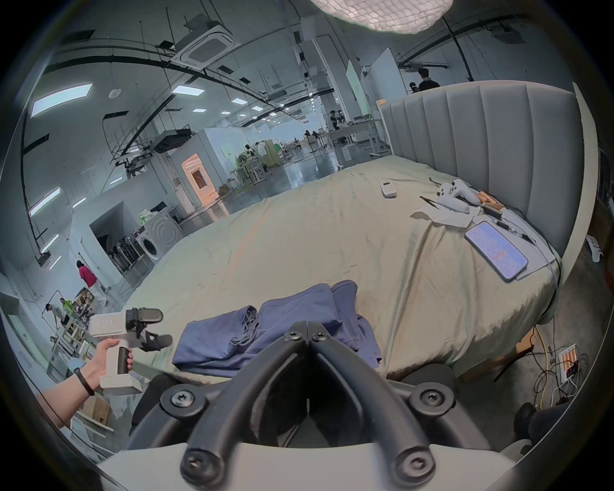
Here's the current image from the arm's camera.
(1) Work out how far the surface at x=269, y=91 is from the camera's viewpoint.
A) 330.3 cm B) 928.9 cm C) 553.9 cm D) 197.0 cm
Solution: C) 553.9 cm
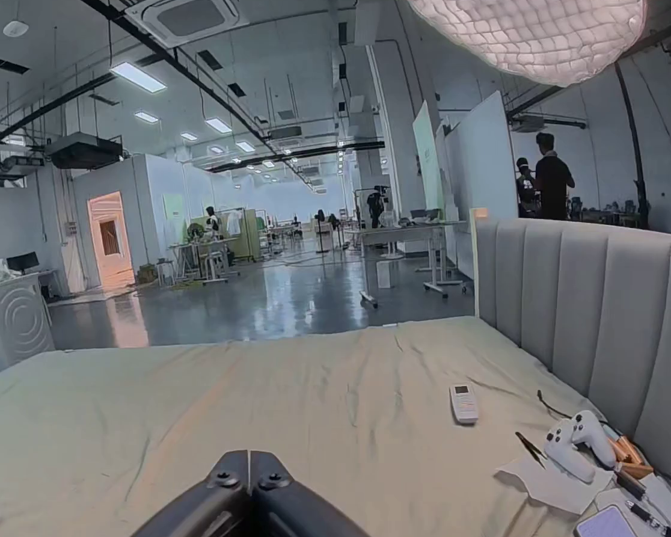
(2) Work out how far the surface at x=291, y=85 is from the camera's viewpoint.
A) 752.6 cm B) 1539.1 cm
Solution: A) 752.6 cm
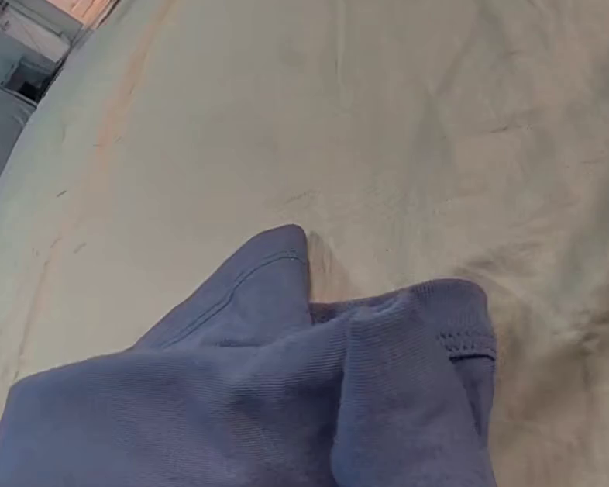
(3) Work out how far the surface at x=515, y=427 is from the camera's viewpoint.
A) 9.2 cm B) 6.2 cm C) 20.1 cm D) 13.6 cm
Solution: A) 9.2 cm
